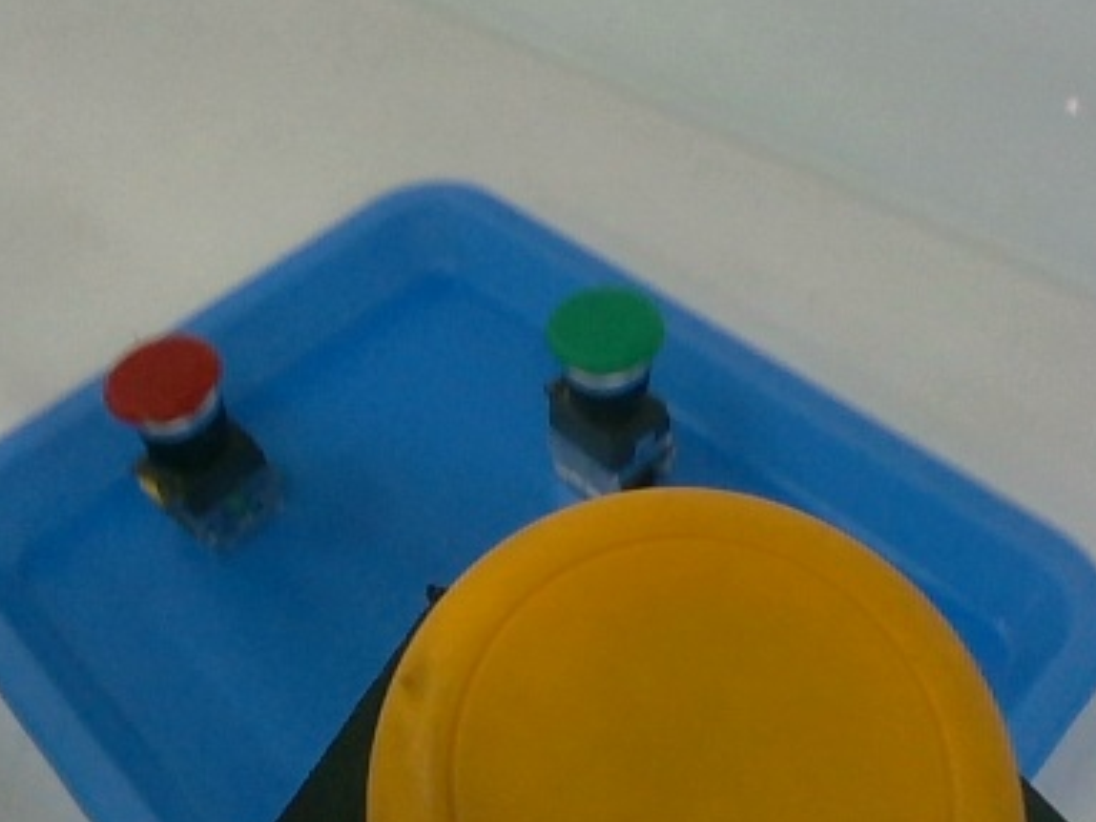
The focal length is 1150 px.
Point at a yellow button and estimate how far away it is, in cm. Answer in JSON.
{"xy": [696, 797], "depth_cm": 6.4}
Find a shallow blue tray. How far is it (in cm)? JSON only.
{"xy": [181, 677], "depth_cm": 36.9}
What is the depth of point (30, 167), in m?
0.588
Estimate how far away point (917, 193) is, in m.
0.516
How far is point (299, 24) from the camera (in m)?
0.666
